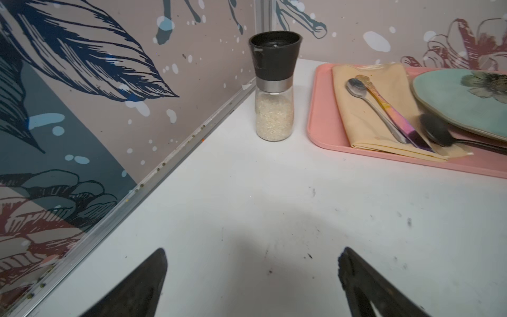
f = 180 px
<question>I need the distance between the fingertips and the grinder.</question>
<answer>I estimate 18.9 cm.</answer>
